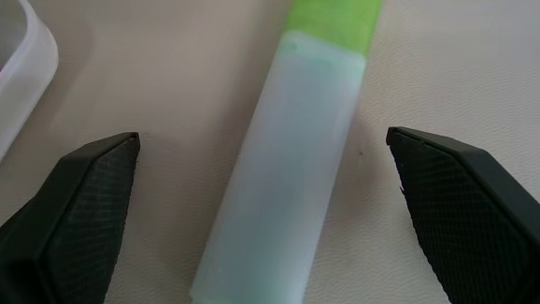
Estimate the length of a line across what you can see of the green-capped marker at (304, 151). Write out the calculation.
Actual size ≈ 2.4 cm
Opposite edges: (245, 135), (339, 161)
Size in pixels = √((339 − 245)² + (161 − 135)²) = 98 px
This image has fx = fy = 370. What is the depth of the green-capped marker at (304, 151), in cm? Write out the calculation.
Distance = focal length × actual size / size in pixels = 370 × 2.4 / 98 = 9.1 cm
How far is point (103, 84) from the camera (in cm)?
10.3
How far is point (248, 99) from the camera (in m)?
0.106
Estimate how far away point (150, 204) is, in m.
0.093
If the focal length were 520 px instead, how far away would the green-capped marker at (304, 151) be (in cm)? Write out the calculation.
Distance = focal length × actual size / size in pixels = 520 × 2.4 / 98 = 12.7 cm
